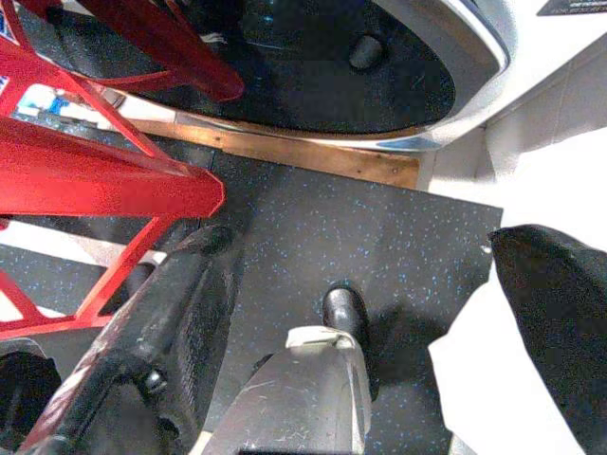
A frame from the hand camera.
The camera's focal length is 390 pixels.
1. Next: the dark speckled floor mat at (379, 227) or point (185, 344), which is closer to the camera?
point (185, 344)
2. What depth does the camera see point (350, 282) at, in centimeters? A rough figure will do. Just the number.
63
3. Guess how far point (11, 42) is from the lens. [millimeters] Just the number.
455
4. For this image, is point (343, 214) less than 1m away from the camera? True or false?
True.
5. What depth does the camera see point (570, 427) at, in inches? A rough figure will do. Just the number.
3
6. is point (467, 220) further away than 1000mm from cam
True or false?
False.
